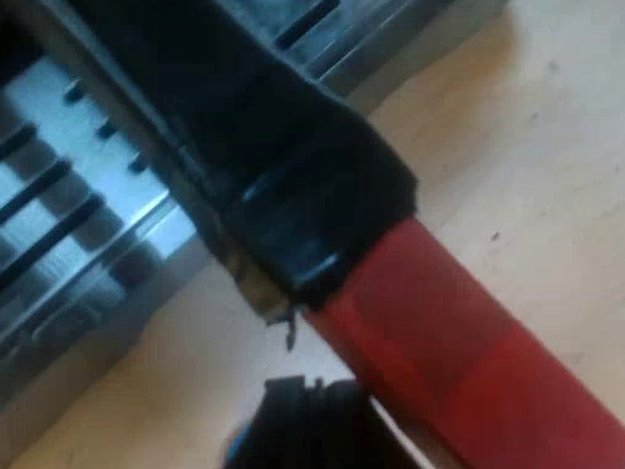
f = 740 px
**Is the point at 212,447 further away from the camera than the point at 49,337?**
Yes

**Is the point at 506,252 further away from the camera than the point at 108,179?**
Yes

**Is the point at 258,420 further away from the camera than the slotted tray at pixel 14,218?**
No

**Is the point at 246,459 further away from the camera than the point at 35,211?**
No

